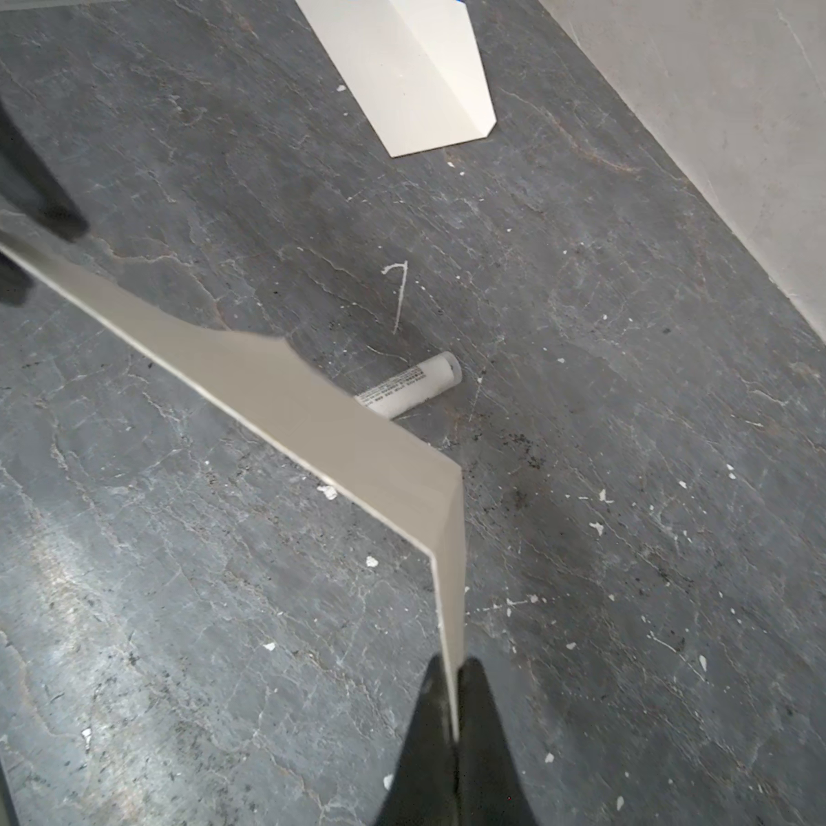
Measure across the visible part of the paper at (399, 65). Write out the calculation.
Physical size ≈ 13.9 cm
Edges: (344, 80), (477, 46)
Size in the image = √((477 - 344)² + (80 - 46)²) = 137 px
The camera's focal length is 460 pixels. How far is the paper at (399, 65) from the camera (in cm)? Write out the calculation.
Depth = focal length × physical size / size in the image = 460 × 13.9 / 137 = 46.7 cm
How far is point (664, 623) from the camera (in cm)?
33.3
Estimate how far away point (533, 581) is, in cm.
32.2
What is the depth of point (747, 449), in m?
0.412
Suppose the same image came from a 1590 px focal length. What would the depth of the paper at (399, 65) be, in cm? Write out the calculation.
Depth = focal length × physical size / size in the image = 1590 × 13.9 / 137 = 161.3 cm
